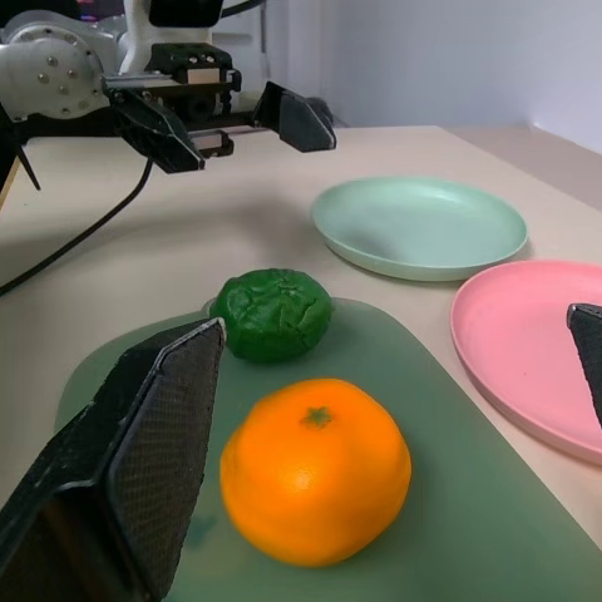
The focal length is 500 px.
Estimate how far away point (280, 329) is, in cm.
27.0
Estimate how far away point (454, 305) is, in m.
0.340
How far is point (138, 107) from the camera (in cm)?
25.6
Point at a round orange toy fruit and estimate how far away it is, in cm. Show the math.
Position in the image: (317, 460)
Edges: (247, 539), (380, 406)
Size in the image = √((380 − 247)² + (539 − 406)²) = 188 px
True size ≈ 7.0 cm
Distance = focal length × true size ÷ size in the image = 500 × 7.0 ÷ 188 = 18.6 cm
